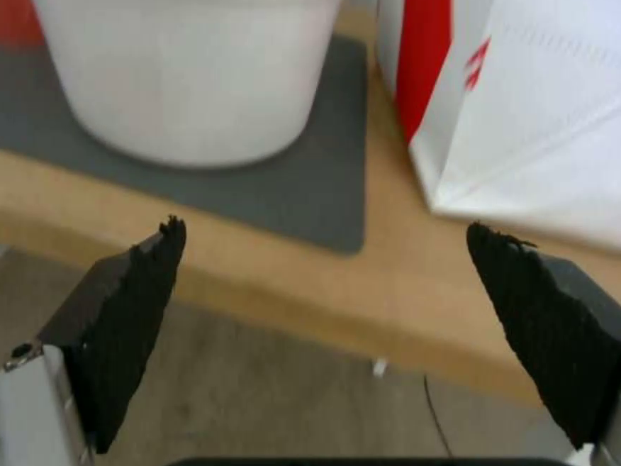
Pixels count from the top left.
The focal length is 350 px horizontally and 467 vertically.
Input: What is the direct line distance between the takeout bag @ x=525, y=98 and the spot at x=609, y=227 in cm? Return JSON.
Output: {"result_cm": 10.5}
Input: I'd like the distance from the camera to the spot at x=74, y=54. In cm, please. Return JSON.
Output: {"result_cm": 19.2}
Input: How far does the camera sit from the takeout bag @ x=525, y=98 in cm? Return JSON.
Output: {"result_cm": 20.8}
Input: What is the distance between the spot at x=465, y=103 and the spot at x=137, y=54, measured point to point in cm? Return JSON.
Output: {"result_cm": 19.2}
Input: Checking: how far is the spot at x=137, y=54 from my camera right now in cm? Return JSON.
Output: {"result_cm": 18.2}
